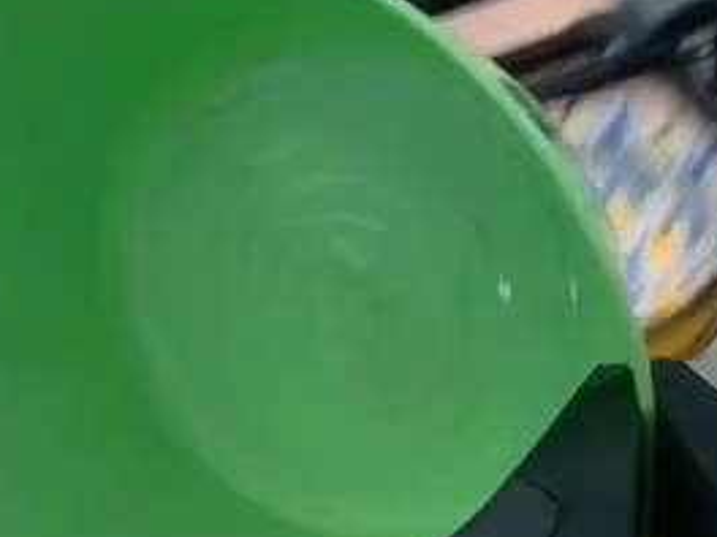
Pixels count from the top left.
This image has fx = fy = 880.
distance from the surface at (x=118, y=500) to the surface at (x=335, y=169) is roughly 6.6 cm
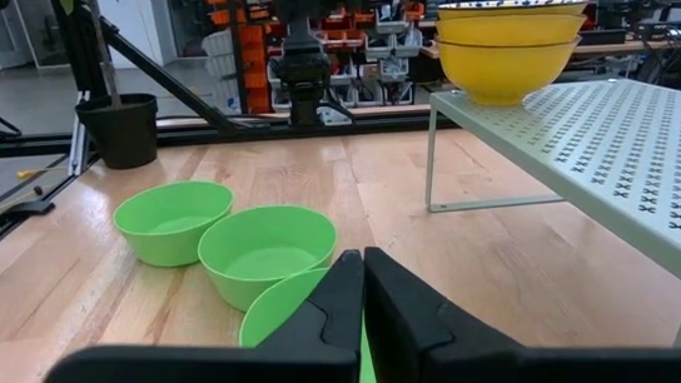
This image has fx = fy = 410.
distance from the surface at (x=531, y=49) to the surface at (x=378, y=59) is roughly 206.0 cm
